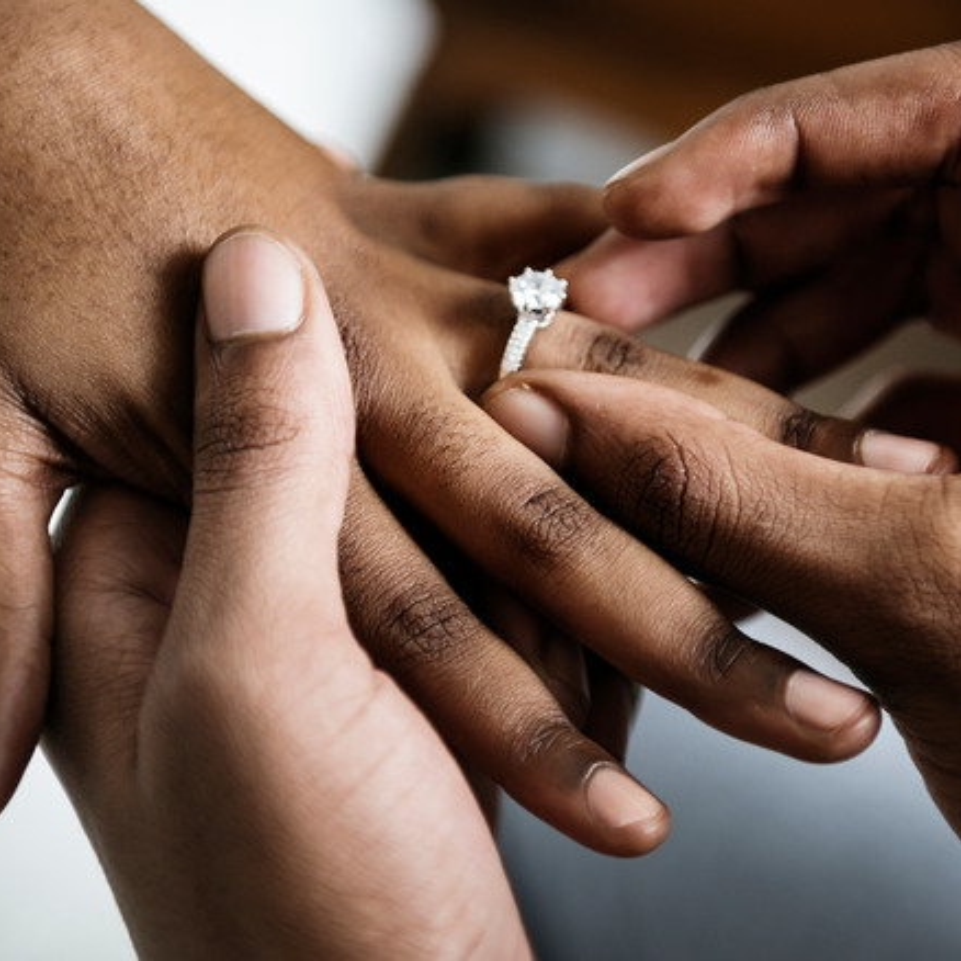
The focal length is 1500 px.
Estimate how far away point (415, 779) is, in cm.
18.1
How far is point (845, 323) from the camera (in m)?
0.280
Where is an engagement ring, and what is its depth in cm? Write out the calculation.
Pixel: (532, 312)
Endpoints: (501, 378), (547, 270)
Apparent size = √((547 − 501)² + (378 − 270)²) = 117 px
Physical size ≈ 1.8 cm
Depth = focal length × physical size ÷ apparent size = 1500 × 1.8 ÷ 117 = 23.1 cm
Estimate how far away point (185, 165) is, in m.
0.229
